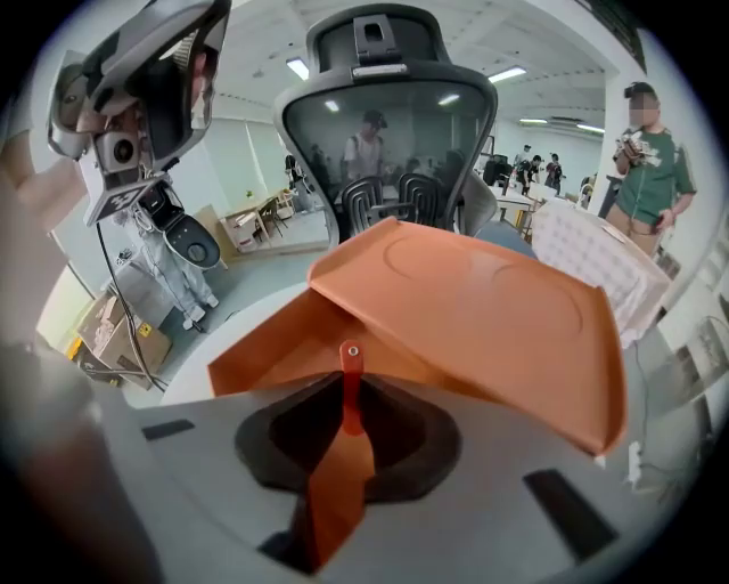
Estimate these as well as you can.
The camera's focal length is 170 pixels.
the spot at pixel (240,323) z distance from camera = 0.21 metres
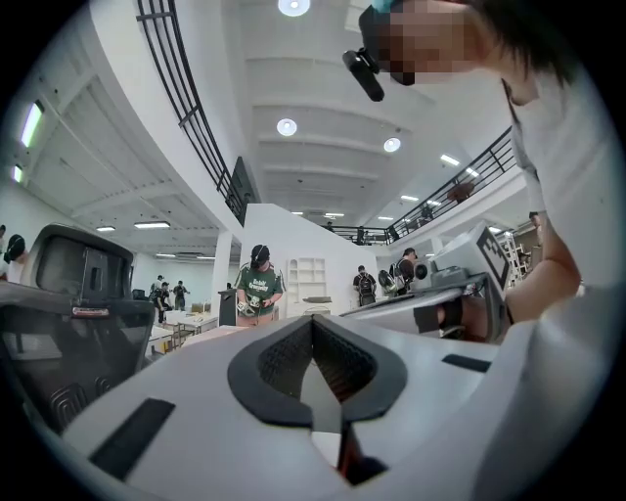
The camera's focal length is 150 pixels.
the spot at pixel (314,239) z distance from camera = 4.02 metres
